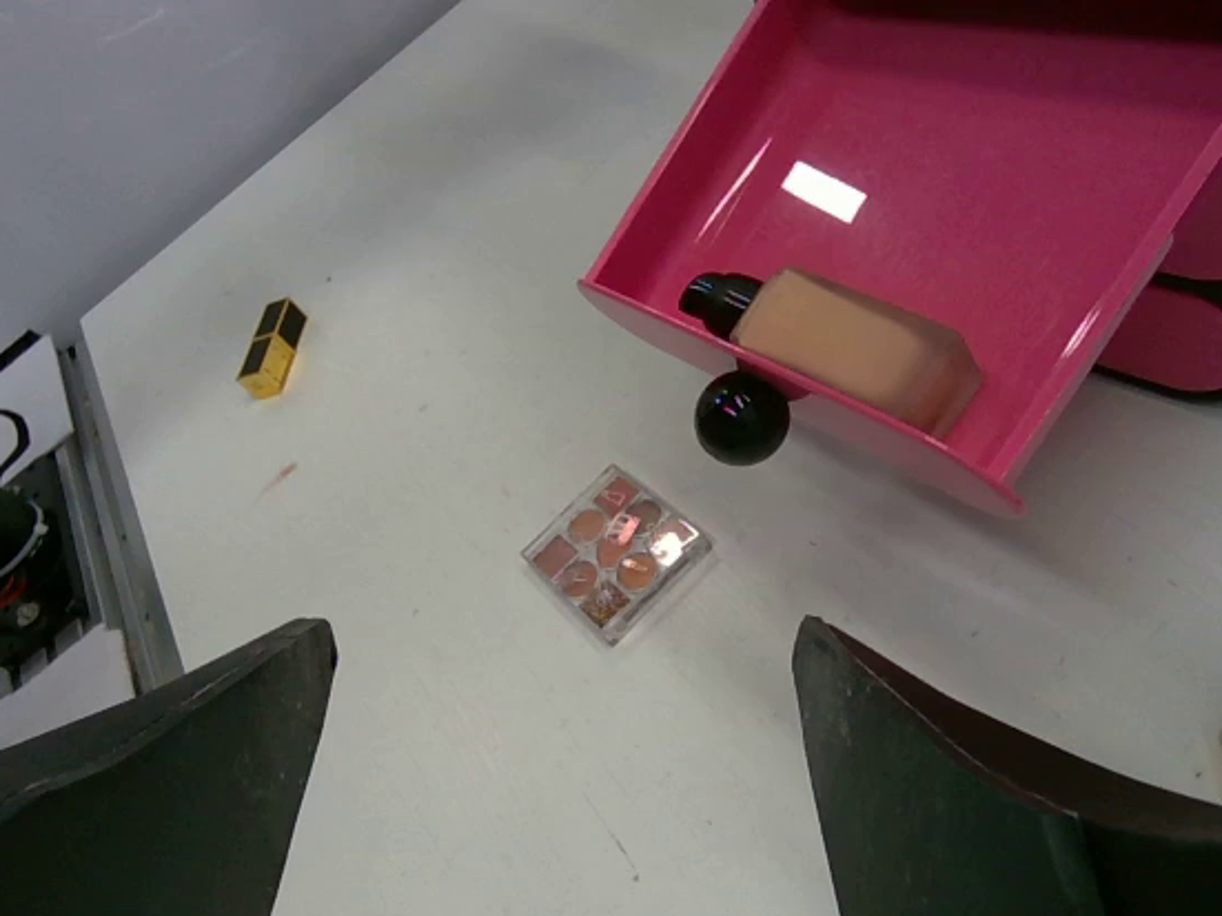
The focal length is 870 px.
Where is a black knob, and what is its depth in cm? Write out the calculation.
Location: (744, 415)
Endpoints: (699, 399), (782, 440)
Apparent span = √((782 - 699)² + (440 - 399)²) = 93 px
True span ≈ 3.0 cm
Distance = focal length × true span / apparent span = 870 × 3.0 / 93 = 28.1 cm
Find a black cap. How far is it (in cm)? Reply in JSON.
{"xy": [715, 298], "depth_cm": 29.4}
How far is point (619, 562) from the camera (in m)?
0.408
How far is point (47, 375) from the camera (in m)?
0.775
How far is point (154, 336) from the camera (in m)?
0.735
